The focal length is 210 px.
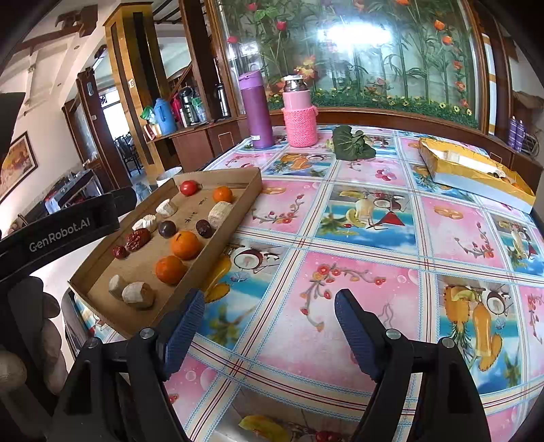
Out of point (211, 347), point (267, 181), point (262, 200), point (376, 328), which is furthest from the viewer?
point (267, 181)

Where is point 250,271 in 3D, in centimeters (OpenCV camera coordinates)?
(-1.9, 3.9, 21.5)

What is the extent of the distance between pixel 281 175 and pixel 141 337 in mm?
353

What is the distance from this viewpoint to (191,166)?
166.8 centimetres

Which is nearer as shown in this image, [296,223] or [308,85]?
[296,223]

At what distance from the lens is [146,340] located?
0.07 meters

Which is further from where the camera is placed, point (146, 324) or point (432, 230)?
point (432, 230)

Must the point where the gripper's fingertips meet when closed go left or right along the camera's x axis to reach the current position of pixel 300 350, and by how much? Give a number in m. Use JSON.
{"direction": "right", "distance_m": 0.023}

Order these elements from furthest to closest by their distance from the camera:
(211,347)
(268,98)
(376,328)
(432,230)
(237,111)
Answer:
(237,111) → (268,98) → (432,230) → (211,347) → (376,328)

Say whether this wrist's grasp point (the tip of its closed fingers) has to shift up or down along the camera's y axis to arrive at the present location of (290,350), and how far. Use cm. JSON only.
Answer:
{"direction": "down", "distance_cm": 5.4}

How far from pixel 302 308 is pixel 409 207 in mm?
211

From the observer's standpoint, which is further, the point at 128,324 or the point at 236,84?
the point at 236,84

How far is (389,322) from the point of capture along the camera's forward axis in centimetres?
14.2

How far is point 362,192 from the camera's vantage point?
0.29 metres

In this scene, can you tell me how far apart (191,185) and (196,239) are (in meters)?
0.18

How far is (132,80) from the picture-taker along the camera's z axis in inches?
50.61

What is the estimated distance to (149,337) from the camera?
0.07m

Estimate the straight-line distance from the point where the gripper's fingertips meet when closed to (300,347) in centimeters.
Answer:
5.9

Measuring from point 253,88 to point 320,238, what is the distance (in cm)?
43.3

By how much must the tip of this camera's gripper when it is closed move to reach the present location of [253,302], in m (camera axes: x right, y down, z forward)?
(-0.016, 0.026, 0.057)

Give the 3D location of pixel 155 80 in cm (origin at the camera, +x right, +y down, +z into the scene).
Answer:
(-119.3, -162.1, 149.2)

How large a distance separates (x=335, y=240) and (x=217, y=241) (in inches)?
5.15

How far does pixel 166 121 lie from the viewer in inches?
58.12

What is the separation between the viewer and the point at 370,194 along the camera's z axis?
0.928ft

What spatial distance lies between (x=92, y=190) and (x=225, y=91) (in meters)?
3.36

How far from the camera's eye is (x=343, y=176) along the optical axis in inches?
13.28

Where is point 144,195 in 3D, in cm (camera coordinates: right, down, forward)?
(-133.7, -41.9, 193.4)
